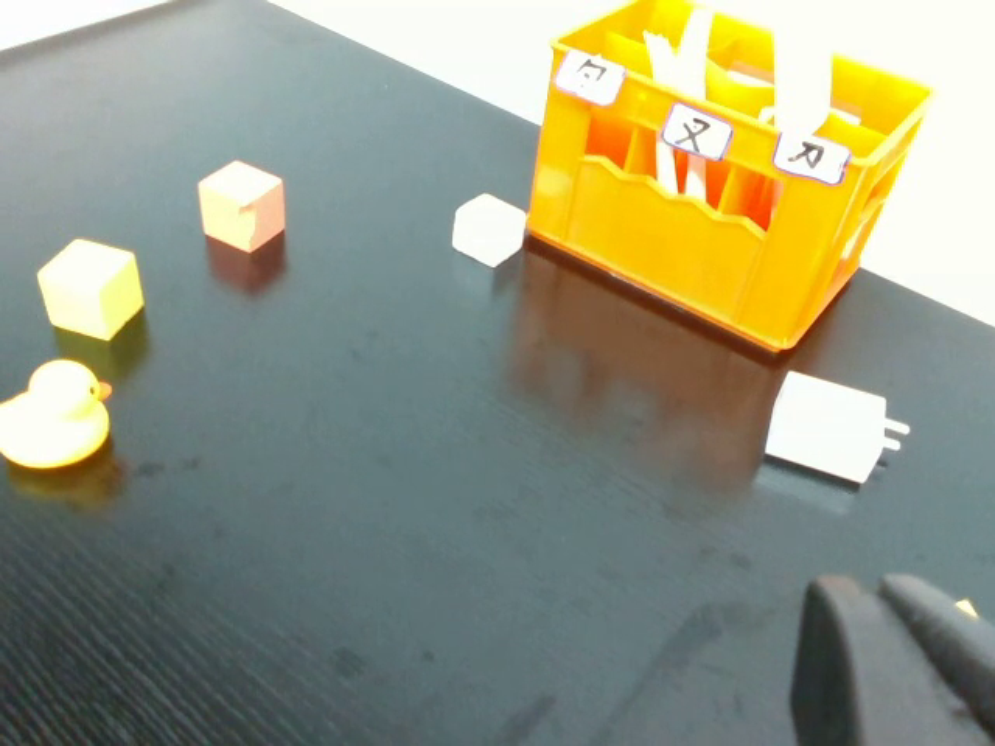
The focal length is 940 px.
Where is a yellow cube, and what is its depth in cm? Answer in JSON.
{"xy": [90, 286], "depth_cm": 49.3}
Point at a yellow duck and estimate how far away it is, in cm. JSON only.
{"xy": [53, 426], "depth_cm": 43.3}
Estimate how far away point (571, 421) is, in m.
0.510
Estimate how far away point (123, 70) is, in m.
0.720
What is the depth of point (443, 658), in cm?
39.6
